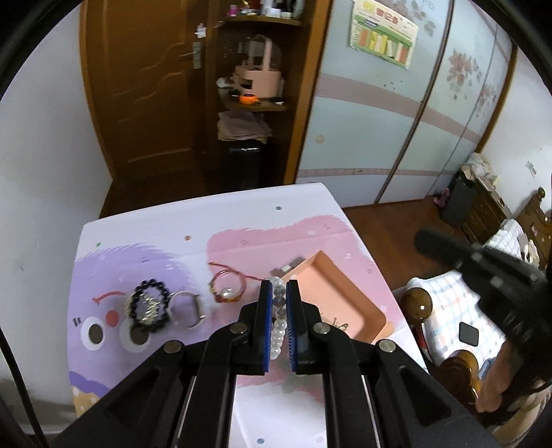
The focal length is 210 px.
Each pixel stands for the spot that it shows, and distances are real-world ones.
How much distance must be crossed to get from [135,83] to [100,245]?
1.23 metres

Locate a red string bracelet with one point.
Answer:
(226,288)

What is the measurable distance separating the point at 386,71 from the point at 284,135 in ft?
2.13

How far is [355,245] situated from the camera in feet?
1.49

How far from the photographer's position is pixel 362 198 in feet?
4.81

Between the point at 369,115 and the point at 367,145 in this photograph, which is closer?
the point at 369,115

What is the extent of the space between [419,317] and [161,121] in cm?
174.0

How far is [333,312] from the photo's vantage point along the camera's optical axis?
1.141 ft

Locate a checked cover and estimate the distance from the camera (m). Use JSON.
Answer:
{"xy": [449, 303], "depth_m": 0.531}

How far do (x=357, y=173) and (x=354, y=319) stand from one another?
1.12 meters

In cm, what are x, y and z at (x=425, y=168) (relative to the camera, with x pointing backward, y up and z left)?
(-138.2, 55.2, -126.2)

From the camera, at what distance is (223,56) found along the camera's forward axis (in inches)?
37.53

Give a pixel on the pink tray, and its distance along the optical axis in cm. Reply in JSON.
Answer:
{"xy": [333, 296], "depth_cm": 36.6}

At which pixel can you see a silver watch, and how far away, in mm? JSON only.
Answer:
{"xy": [188, 308], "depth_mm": 326}

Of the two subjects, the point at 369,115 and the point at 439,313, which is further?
the point at 369,115

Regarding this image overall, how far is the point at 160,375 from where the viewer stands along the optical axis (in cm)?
5.1

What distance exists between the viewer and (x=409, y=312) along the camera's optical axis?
0.47m

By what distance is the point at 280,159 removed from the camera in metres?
1.09

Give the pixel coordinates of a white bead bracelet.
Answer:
(279, 331)

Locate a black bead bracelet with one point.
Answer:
(148,305)

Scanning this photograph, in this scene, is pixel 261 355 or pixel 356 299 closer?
pixel 261 355

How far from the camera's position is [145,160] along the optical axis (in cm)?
137.5

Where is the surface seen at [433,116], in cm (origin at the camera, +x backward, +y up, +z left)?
(-95.7, 78.6, -106.3)
